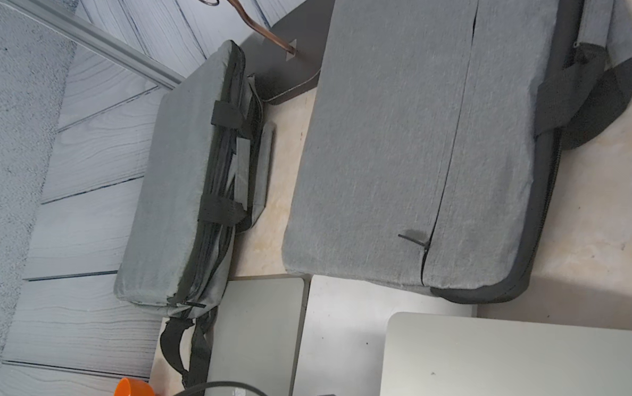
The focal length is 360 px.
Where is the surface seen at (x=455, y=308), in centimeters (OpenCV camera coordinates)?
(11.1, 8.2, 26.2)

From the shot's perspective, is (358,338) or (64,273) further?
(64,273)

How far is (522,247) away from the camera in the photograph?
0.669ft

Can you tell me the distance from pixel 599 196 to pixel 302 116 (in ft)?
1.31

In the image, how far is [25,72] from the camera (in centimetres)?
75.9

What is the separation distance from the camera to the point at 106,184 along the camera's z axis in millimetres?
777

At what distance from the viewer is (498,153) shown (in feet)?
0.78

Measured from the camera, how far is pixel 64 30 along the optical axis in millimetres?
758

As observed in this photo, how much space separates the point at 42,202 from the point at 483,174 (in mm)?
763

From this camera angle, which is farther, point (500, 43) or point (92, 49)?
point (92, 49)

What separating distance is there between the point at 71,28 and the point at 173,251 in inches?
17.34

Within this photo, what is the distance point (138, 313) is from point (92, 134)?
1.062 ft

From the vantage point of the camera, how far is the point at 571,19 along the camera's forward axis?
23.4 centimetres

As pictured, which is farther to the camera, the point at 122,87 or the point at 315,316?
the point at 122,87

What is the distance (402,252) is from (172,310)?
43.6 cm

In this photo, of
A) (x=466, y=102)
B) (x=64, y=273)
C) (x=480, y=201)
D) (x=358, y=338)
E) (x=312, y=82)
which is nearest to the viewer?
(x=480, y=201)

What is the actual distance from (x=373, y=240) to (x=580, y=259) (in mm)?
159

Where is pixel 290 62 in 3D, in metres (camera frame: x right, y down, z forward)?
(-0.029, -0.179, 0.579)

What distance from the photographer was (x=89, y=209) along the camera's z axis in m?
0.76

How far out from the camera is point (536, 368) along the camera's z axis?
167mm

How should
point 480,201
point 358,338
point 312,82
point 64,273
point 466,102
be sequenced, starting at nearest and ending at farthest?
point 480,201
point 466,102
point 358,338
point 312,82
point 64,273

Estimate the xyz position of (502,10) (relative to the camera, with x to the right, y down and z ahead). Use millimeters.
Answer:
(144, -131, 273)

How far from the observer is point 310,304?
404 mm
